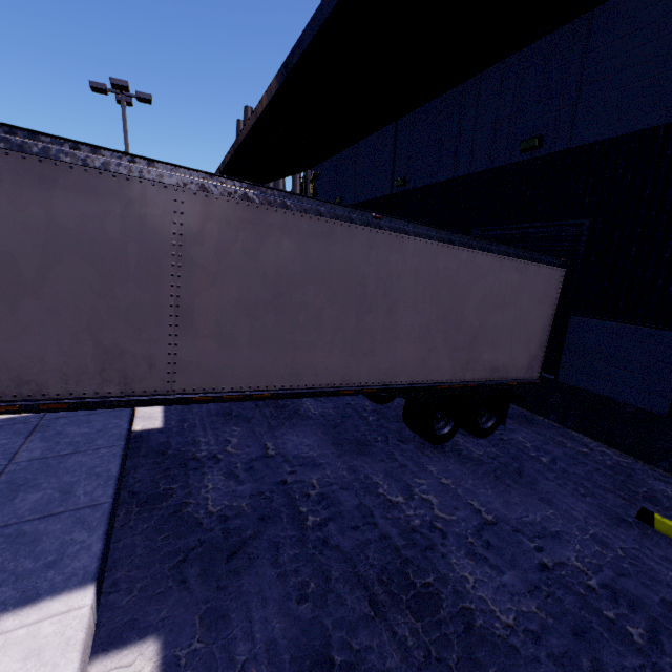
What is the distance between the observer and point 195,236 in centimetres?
399

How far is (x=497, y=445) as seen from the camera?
7055mm

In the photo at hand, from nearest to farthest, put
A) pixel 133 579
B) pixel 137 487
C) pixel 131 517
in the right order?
pixel 133 579
pixel 131 517
pixel 137 487

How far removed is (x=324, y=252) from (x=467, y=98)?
26.9 ft

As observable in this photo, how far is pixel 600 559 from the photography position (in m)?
4.29

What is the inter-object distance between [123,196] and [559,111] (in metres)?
8.74

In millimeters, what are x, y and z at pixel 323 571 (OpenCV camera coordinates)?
(-132, 2586, 3686)

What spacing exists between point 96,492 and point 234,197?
377 centimetres

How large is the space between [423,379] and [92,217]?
17.4ft

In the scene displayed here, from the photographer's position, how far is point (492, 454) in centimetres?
668

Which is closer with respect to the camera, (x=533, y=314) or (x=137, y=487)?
(x=137, y=487)

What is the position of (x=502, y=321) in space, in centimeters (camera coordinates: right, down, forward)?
(334, -28, 673)

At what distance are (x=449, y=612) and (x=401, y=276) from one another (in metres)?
4.26

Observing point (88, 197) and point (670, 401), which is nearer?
point (88, 197)

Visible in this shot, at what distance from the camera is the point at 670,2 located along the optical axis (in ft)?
18.6

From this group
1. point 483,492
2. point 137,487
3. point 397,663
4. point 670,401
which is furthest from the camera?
point 670,401

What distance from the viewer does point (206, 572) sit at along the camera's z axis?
3.53 m

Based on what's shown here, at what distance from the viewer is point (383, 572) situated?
3.75 m

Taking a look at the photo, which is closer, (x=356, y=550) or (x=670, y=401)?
(x=356, y=550)

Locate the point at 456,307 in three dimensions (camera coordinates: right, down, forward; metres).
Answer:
(2.18, -0.52, 6.09)

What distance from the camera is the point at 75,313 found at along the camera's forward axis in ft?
11.9

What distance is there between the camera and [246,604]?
325 centimetres

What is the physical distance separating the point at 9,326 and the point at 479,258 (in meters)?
6.61
